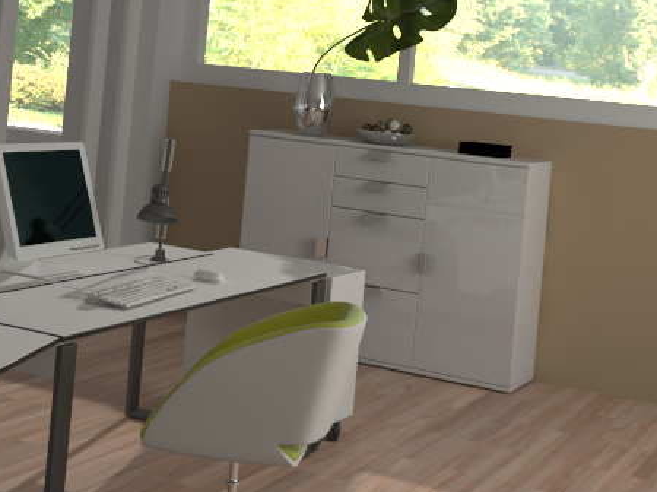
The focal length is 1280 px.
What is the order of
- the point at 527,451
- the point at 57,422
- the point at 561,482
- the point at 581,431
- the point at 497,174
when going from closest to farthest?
the point at 57,422 → the point at 561,482 → the point at 527,451 → the point at 581,431 → the point at 497,174

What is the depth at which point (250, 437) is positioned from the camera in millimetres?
3475

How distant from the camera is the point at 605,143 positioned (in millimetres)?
6294

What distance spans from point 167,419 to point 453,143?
136 inches

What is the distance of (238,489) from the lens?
4.57m

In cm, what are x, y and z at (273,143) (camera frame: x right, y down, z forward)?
(-28, -53, 667)

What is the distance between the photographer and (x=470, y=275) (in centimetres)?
627

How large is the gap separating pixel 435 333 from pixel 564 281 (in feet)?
2.28

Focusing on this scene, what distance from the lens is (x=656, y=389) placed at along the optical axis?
6.32 m

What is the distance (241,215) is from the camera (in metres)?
7.23

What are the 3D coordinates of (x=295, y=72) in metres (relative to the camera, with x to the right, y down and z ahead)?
(-0.18, -0.97, 7.11)

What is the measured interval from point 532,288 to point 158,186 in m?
2.55

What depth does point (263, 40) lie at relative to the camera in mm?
7195

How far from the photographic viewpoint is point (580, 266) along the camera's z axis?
6.42 meters

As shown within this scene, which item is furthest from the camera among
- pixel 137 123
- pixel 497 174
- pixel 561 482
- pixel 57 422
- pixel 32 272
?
pixel 137 123

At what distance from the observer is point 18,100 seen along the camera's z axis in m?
6.32

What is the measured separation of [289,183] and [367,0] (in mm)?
1112

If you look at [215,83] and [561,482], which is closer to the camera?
[561,482]

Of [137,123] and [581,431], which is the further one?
[137,123]

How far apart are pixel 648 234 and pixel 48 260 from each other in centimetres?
302

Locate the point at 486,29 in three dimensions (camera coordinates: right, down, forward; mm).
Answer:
(826, -1120, 6617)

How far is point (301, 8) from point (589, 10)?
5.33 ft
